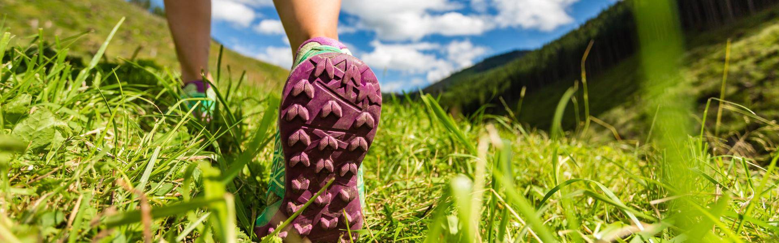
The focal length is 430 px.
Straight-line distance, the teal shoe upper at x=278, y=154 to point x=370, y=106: 11.8 cm.
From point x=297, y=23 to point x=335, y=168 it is 17.2 cm.
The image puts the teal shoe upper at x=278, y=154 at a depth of 49.6 cm.
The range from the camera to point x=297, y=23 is 50.0 cm.
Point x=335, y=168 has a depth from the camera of 49.3 cm.
